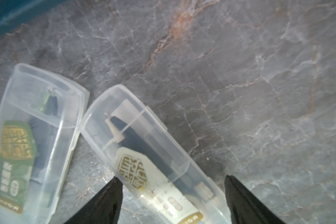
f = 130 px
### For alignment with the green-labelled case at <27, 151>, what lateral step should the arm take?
9.7 centimeters to the left.

